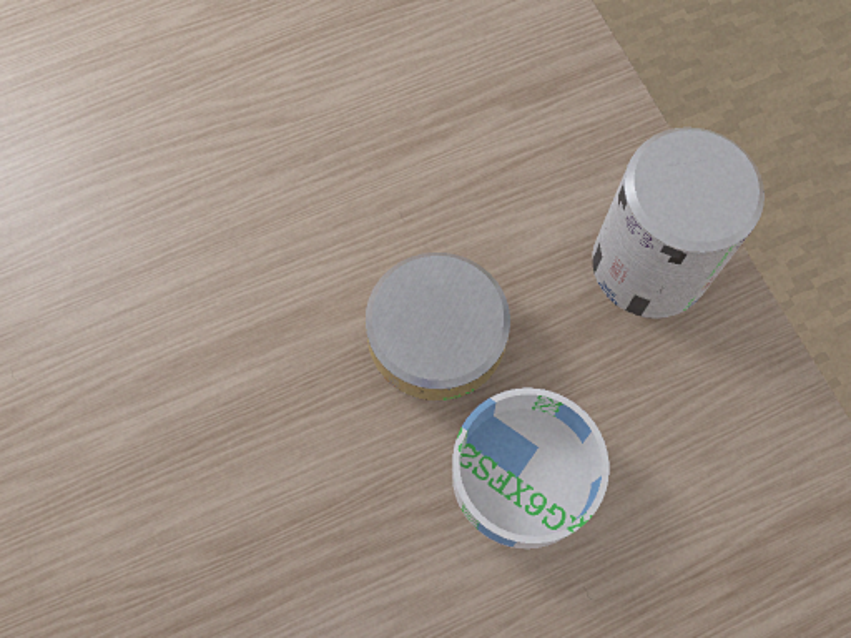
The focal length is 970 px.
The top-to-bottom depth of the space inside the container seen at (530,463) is 1 in.
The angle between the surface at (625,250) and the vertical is 0 deg.
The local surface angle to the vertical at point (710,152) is 90 deg.
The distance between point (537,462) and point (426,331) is 4 in.
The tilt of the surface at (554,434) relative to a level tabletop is 0 deg.
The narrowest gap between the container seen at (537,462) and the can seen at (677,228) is 3 in.
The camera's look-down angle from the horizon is 70 deg.
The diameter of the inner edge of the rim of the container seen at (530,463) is 3 in.
